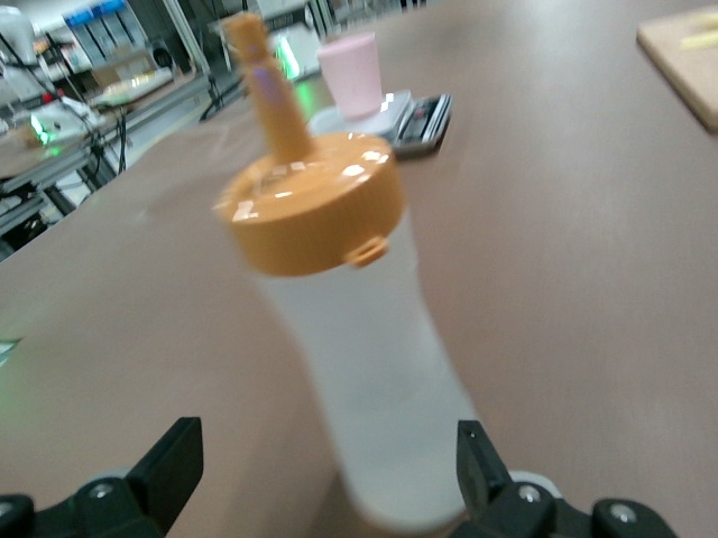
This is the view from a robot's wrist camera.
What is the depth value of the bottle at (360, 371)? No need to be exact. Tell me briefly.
The camera is 174 millimetres from the bottle at (360, 371).

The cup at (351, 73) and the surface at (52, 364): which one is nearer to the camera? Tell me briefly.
The surface at (52, 364) is closer to the camera.

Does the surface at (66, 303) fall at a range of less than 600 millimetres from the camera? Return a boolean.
true

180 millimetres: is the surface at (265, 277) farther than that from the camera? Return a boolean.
false

